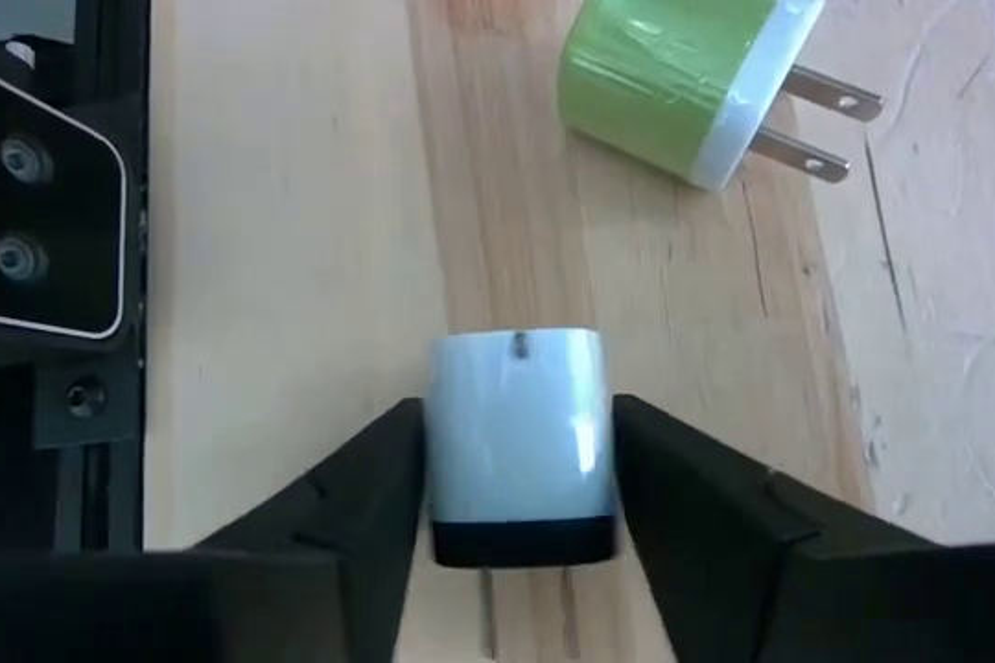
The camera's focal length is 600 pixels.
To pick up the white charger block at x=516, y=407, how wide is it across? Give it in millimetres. That'd be about 29 millimetres.
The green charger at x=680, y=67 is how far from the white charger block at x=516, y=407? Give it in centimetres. Best guess: 5.9 centimetres.
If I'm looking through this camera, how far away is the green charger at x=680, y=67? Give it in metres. Estimated at 0.094 metres.
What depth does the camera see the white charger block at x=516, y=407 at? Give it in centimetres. About 9.1 centimetres.
